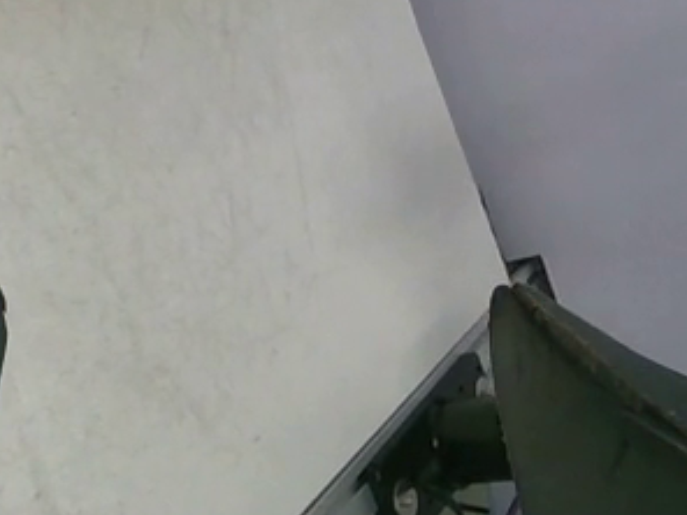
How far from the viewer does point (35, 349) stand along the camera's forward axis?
0.421 metres

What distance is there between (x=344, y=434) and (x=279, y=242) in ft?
0.443

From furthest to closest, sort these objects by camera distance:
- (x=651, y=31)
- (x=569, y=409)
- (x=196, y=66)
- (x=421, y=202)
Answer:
(x=651, y=31), (x=421, y=202), (x=196, y=66), (x=569, y=409)

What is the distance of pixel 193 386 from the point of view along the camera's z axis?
504mm

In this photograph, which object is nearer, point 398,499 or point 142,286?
point 142,286

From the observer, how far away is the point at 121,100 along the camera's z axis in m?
0.502

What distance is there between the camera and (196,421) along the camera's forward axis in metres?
0.500

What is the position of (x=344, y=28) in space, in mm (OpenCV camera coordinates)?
(0, -185, 731)

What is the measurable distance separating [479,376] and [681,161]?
0.286 m

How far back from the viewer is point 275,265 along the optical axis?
589 millimetres

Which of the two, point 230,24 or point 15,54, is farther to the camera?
point 230,24

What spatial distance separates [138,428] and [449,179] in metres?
0.449

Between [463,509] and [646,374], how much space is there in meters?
0.628

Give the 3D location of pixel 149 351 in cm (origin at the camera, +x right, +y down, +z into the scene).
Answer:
(-10.3, 4.9, 48.2)

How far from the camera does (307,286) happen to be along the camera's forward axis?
614 mm

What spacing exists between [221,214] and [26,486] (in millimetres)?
210

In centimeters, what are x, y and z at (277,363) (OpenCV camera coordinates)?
(-4.2, 6.5, 57.1)

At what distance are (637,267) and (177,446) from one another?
57.3cm

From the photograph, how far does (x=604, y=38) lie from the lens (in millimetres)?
855

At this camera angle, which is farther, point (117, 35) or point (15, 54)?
point (117, 35)

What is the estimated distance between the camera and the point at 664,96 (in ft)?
2.783

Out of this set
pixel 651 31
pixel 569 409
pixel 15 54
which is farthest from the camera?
pixel 651 31

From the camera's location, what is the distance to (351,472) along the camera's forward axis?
0.614m
